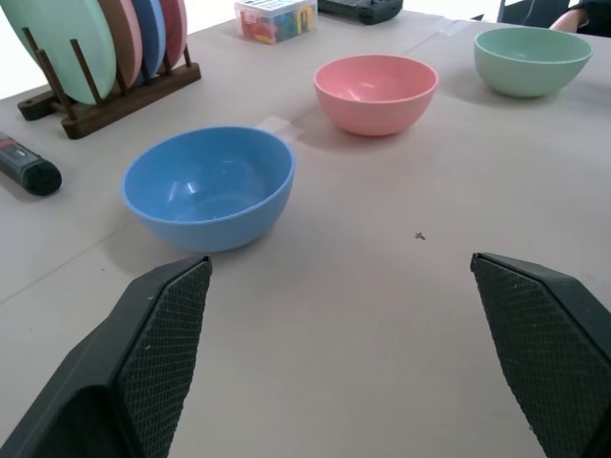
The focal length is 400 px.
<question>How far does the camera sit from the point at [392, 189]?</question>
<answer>about 348 mm</answer>
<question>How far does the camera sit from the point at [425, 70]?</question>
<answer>about 418 mm</answer>
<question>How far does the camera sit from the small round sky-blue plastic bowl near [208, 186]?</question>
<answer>about 347 mm</answer>
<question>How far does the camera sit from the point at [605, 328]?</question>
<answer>about 64 mm</answer>
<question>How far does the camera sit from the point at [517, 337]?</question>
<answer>about 82 mm</answer>
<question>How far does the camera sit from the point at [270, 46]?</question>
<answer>about 664 mm</answer>
